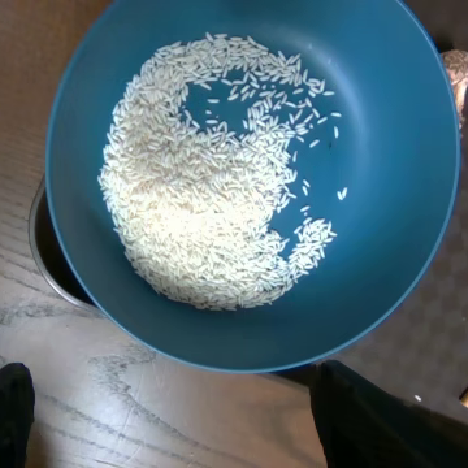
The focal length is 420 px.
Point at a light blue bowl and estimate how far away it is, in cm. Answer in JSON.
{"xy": [359, 39], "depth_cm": 21.6}
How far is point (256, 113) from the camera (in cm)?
23.7
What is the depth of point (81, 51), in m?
0.177
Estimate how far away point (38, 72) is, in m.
0.229
